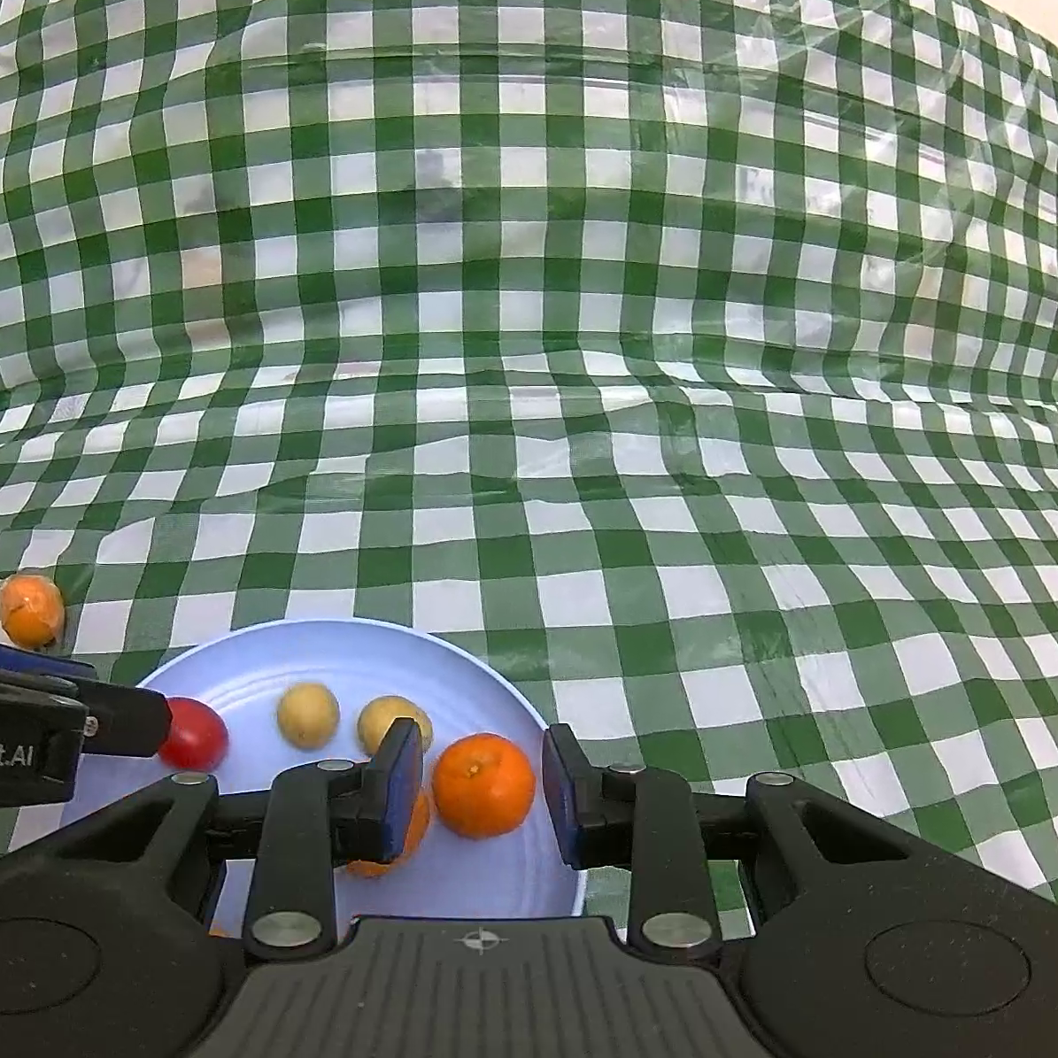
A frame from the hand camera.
Which way, left or right, should the red tomato-like fruit at (196,745) be dragged across the image to reach the blue plate at (511,877)? -> right
The red tomato-like fruit at (196,745) is the target. Which way does the orange at (481,782) have to move in the image to reach it, right or left? -> left
Compared to the orange at (481,782), is the small yellow fruit at (309,714) more to the left or to the right in this photo? -> left
In terms of width, is the small yellow fruit at (309,714) smaller than 0.01 metres? Answer yes or no. -> No.
Moving the small yellow fruit at (309,714) toward the blue plate at (511,877): up or down, as seen in the picture? -> down
